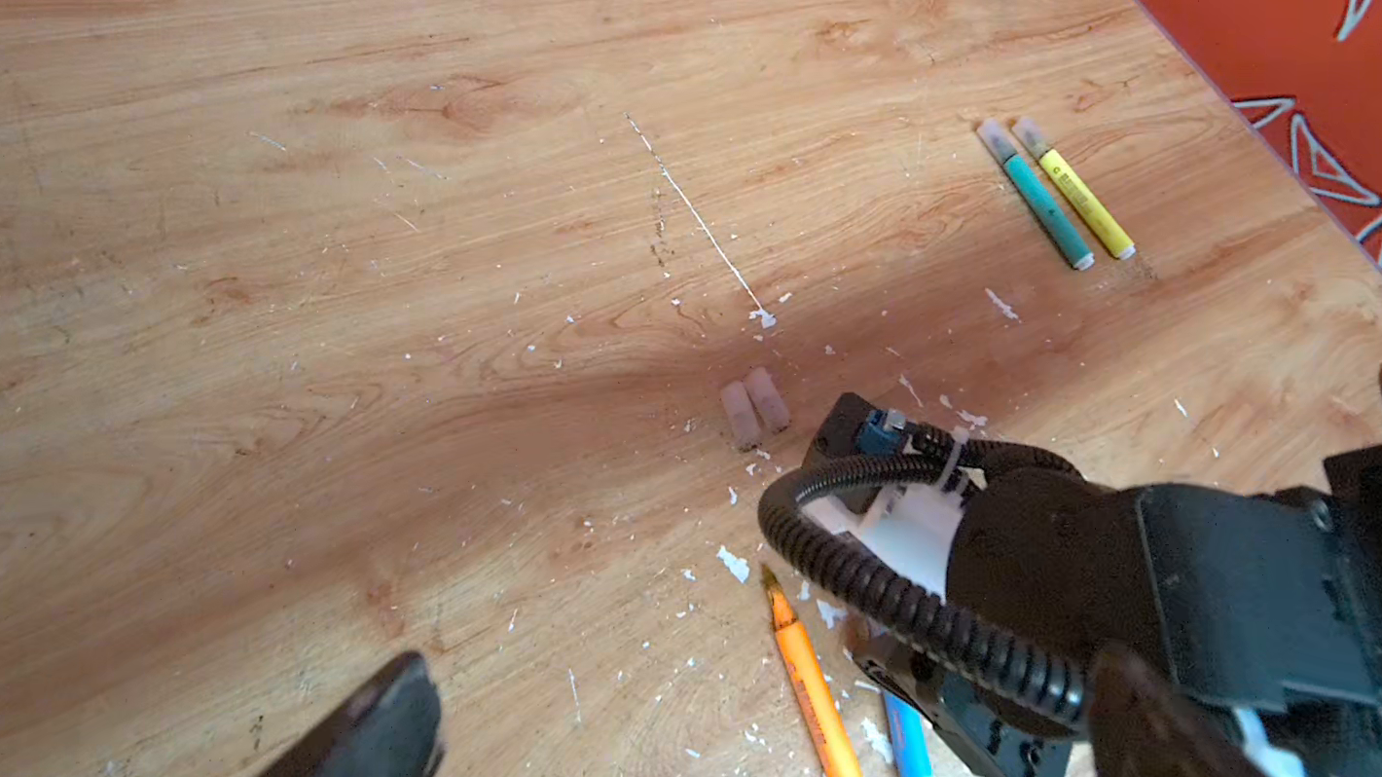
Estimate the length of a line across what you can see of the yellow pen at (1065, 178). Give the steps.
True size ≈ 13.5 cm
Edges: (1018, 121), (1129, 256)
Size in the image = sqrt((1129 - 1018)^2 + (256 - 121)^2) = 175 px
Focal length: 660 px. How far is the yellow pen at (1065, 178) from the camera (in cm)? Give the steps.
Distance = focal length * true size / size in the image = 660 * 13.5 / 175 = 50.9 cm
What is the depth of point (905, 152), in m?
0.51
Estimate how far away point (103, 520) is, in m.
0.29
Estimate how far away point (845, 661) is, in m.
0.34
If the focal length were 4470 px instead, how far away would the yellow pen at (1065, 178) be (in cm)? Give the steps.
Distance = focal length * true size / size in the image = 4470 * 13.5 / 175 = 344.8 cm
